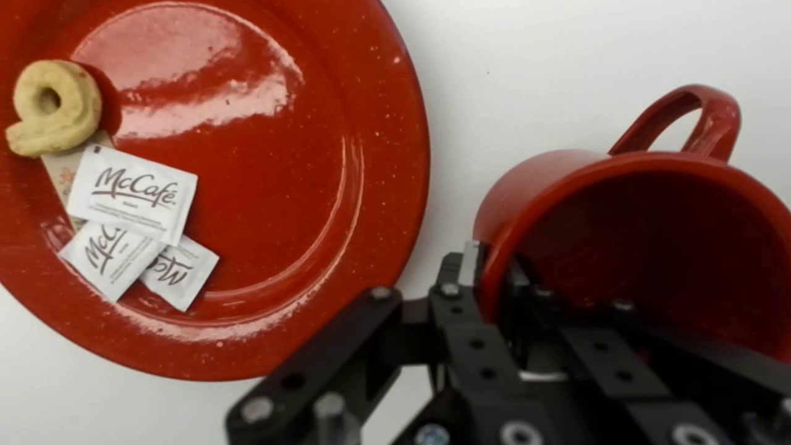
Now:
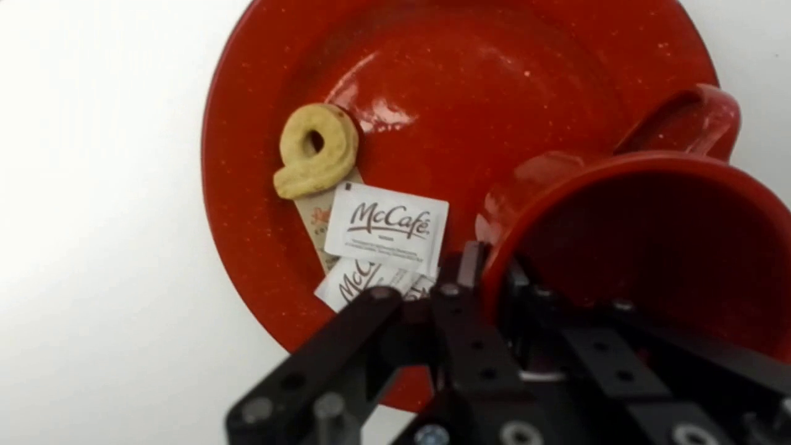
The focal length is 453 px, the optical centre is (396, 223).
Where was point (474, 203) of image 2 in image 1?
[223, 178]
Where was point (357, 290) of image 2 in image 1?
[103, 254]
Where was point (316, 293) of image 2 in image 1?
[61, 253]
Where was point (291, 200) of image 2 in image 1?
[36, 157]
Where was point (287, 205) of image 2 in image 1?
[33, 162]
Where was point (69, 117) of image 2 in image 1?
out of view
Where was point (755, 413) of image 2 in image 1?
on the gripper
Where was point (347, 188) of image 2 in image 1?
[96, 151]
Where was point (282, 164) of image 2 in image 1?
[18, 119]
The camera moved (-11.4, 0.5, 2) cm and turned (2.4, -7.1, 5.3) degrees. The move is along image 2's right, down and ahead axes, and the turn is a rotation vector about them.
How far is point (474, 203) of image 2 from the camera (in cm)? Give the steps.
Same point in image 1: (223, 178)
Lens distortion: small
Without the rotation = (223, 178) rotated by (-2.4, 7.1, -5.3) degrees = (283, 211)
Parallax in x = 283 - 474 = -191 px
Pixels from centre = 283 - 396 = -113 px
Depth = (focal length * move right - pixels from centre * move ahead) / parallax = (453 * (-11.4) - (-113) * 2) / (-191) = (-5164.2 - (-226)) / (-191) = -4938.2 / (-191) = 25.9 cm
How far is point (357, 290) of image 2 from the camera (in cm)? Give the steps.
Same point in image 1: (103, 254)
Lens distortion: small
Without the rotation = (103, 254) rotated by (-2.4, 7.1, -5.3) degrees = (180, 293)
Parallax in x = 180 - 357 = -177 px
Pixels from centre = 180 - 396 = -216 px
Depth = (focal length * move right - pixels from centre * move ahead) / parallax = (453 * (-11.4) - (-216) * 2) / (-177) = (-5164.2 - (-432)) / (-177) = -4732.2 / (-177) = 26.7 cm
